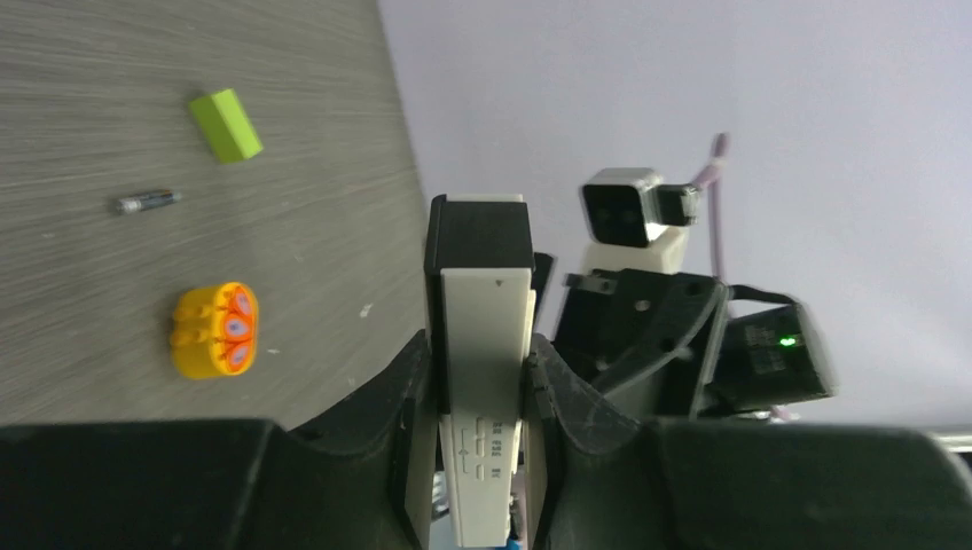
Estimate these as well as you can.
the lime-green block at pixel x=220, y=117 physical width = 3.4 cm
